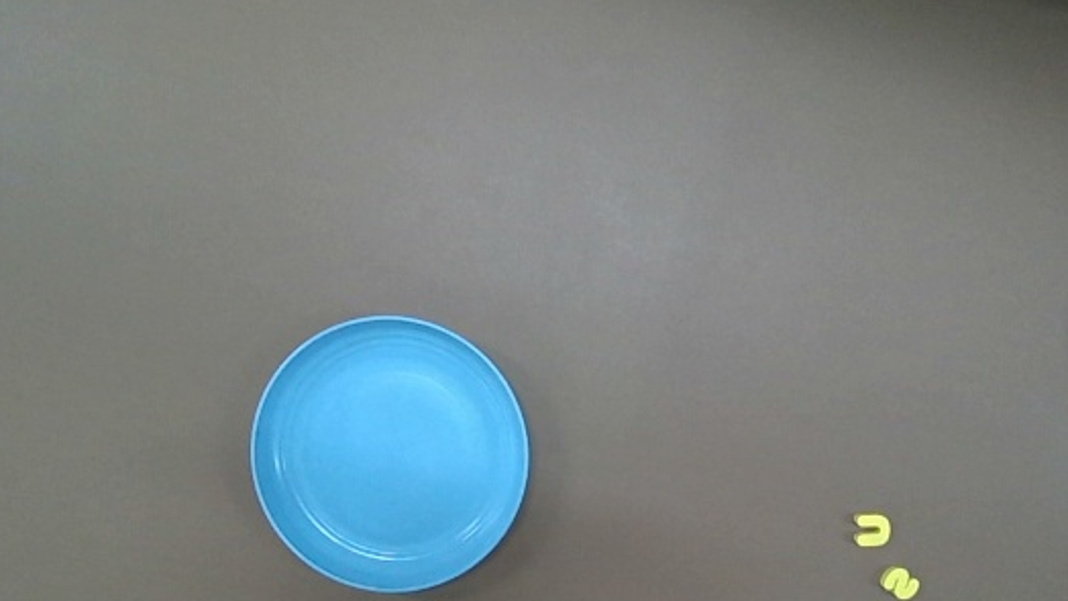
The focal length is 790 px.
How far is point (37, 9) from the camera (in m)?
0.563
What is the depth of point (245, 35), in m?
0.561
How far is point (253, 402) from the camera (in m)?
0.583
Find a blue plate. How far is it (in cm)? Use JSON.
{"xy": [392, 455], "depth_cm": 58.0}
